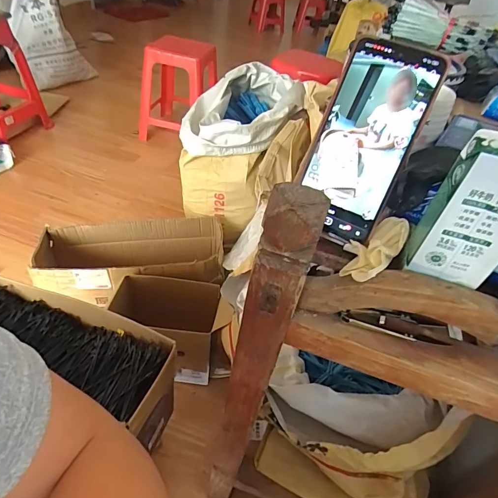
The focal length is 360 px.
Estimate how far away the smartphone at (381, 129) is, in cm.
31.0
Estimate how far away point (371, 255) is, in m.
0.296
